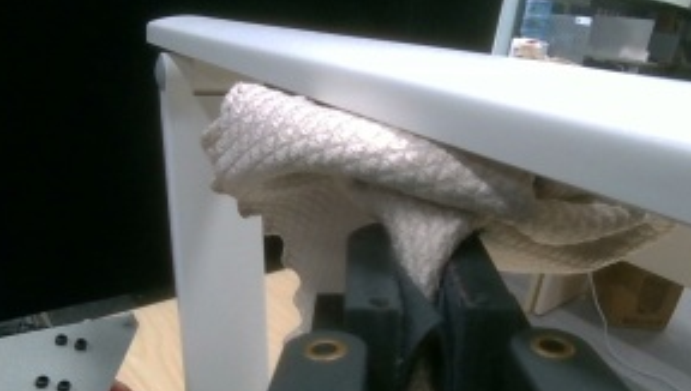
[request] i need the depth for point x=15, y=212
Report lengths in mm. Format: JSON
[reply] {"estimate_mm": 1162}
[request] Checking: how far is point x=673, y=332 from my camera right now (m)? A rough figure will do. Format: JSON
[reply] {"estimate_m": 1.83}
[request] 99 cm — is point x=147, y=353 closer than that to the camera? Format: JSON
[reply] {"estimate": true}
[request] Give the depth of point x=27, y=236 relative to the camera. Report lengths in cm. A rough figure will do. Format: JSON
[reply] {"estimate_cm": 120}
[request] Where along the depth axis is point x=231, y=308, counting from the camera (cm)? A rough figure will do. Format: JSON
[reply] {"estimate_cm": 21}
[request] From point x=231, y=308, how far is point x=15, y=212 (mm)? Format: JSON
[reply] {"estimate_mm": 1171}
